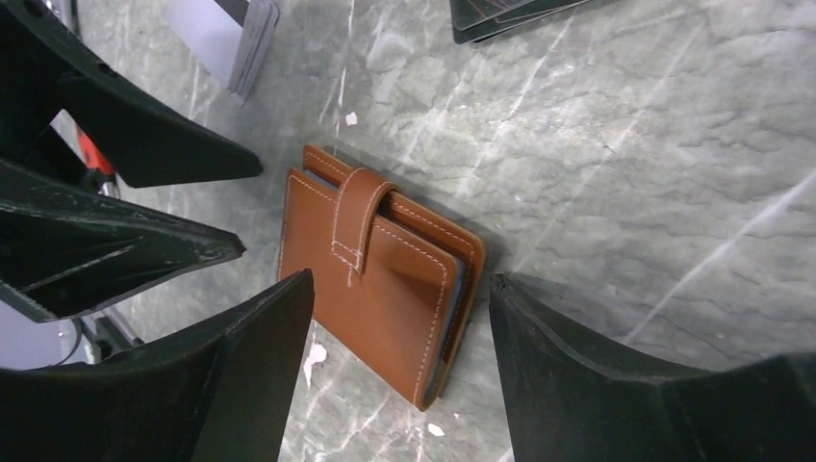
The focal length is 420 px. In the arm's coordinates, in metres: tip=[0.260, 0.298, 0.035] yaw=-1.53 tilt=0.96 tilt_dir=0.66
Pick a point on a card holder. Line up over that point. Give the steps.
Card holder: pixel (395, 260)
Where the gripper would land: (413, 277)
Error right in the image ≈ -0.009 m
Error up in the image ≈ 0.005 m
Image right, in the arm's axes = (cos(yaw), sin(yaw)) = (cos(-1.53), sin(-1.53)) = (0.041, -0.999)
Image up, in the arm's axes = (-sin(yaw), cos(yaw)) = (0.999, 0.041)
Move = error right · image right + error up · image up = -0.009 · (0.041, -0.999) + 0.005 · (0.999, 0.041) = (0.005, 0.009) m
New position = tip + move = (0.260, 0.298) + (0.005, 0.009) = (0.265, 0.307) m
Distance to move = √(0.005² + 0.009²) = 0.010 m
Already lined up (within 0.02 m)? 0.010 < 0.02, so yes
